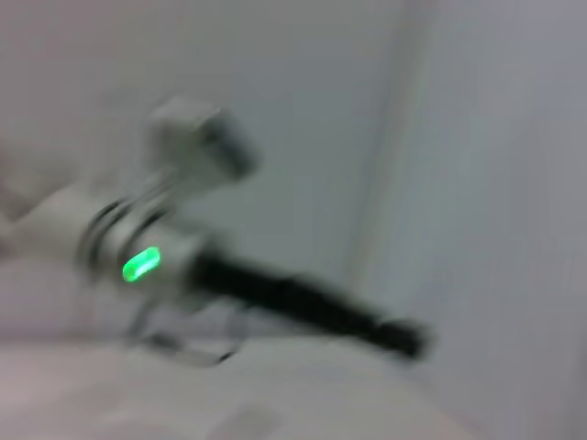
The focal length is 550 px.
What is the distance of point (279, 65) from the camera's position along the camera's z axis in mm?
689

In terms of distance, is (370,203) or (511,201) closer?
(511,201)

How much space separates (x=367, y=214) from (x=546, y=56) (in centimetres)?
30.9

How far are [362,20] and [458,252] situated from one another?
12.52 inches

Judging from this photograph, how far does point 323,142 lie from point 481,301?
0.935ft

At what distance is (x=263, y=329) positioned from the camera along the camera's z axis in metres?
0.764

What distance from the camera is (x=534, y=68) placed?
1.897ft

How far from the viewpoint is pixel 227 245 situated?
2.365ft

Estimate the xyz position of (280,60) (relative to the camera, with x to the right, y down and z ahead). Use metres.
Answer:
(-0.024, -0.200, 0.688)

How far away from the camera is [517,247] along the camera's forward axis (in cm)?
56.8

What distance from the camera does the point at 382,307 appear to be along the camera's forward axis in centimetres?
76.8

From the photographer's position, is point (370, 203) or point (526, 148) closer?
point (526, 148)

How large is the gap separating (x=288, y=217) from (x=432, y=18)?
1.067 feet

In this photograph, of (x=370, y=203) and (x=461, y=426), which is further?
(x=370, y=203)

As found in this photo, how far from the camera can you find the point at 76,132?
2.051 ft

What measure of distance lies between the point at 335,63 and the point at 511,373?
0.421 metres

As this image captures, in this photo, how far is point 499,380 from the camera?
56.9 centimetres

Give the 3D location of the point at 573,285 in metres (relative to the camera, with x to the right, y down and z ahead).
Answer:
(0.246, 0.057, 0.504)

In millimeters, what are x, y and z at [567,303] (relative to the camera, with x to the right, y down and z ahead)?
(242, 74, 507)

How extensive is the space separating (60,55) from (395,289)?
49.3 cm

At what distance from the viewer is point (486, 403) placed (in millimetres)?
584
